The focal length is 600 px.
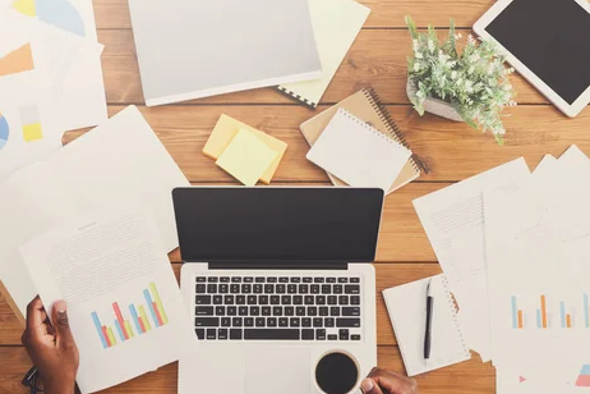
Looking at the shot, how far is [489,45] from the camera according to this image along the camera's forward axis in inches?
41.8

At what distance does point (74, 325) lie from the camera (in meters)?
1.05

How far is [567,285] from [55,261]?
3.08 ft

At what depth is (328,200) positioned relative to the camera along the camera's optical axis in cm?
106

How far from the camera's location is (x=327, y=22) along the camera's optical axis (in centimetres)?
121

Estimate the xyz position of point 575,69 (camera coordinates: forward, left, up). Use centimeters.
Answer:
(119, -55, 25)

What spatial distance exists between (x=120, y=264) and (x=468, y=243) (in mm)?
644

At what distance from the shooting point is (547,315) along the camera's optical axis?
110cm

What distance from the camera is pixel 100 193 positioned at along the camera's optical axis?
111cm

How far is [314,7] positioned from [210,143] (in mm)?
352

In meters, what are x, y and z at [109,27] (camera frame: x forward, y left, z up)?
(1.19, 0.37, 0.34)

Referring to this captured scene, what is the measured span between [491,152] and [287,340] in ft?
1.74

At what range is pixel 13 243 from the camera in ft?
3.57

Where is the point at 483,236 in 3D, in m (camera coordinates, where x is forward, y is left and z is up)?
(1.13, -0.35, -0.07)

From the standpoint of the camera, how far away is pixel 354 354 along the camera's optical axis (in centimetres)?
106

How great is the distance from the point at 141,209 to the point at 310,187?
318mm

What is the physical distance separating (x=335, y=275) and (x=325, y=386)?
20cm

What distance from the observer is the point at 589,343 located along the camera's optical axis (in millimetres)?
1094
